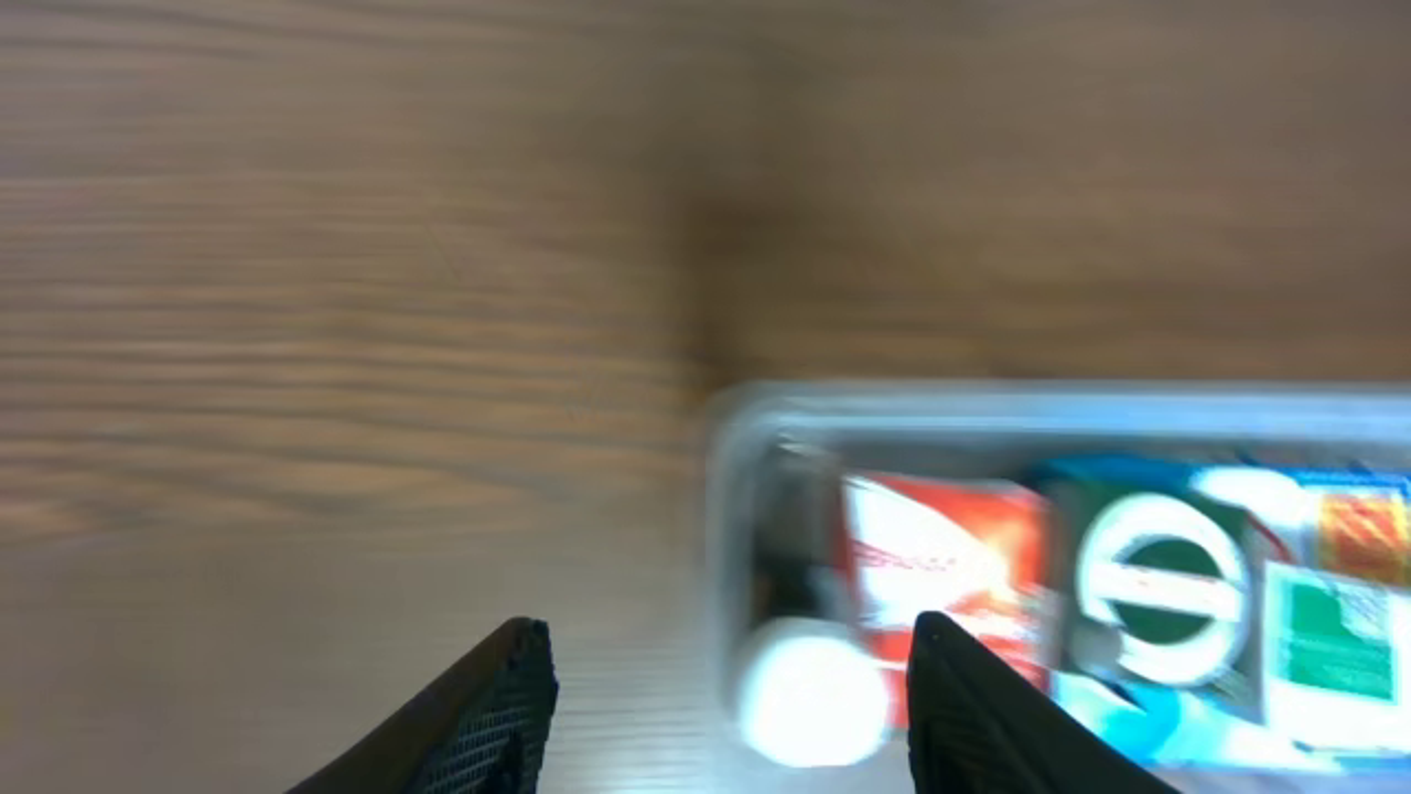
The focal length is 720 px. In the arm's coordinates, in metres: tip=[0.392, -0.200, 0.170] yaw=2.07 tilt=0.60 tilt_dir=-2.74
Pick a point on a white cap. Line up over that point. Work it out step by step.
White cap: at (810, 693)
Going straight down, the gripper lands at: (676, 555)
Gap right in the image ~ 0.045 m
Gap up in the image ~ -0.043 m
Image right, in the arm's axes = (cos(yaw), sin(yaw)) = (cos(2.07), sin(2.07)) = (-0.479, 0.878)
Image up, in the arm's axes = (-sin(yaw), cos(yaw)) = (-0.878, -0.479)
Move = gap right * image right + gap up * image up = 0.045 * (-0.479, 0.878) + (-0.043) * (-0.878, -0.479) = (0.016, 0.060) m
Target = tip + move = (0.392, -0.200) + (0.016, 0.060) = (0.408, -0.140) m
Length of the move = sqrt(0.016**2 + 0.060**2) = 0.062 m
Lined up before the move (within 0.02 m)? 0.062 >= 0.02, so no
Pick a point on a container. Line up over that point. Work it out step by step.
Container: at (953, 431)
Going straight down, the gripper lands at: (676, 555)
Gap right in the image ~ 0.110 m
Gap up in the image ~ 0.048 m
Image right, in the arm's axes = (cos(yaw), sin(yaw)) = (cos(2.07), sin(2.07)) = (-0.479, 0.878)
Image up, in the arm's axes = (-sin(yaw), cos(yaw)) = (-0.878, -0.479)
Move = gap right * image right + gap up * image up = 0.110 * (-0.479, 0.878) + 0.048 * (-0.878, -0.479) = (-0.095, 0.074) m
Target = tip + move = (0.392, -0.200) + (-0.095, 0.074) = (0.297, -0.126) m
Length of the move = sqrt((-0.095)**2 + 0.074**2) = 0.120 m
Lined up before the move (within 0.02 m)? 0.120 >= 0.02, so no
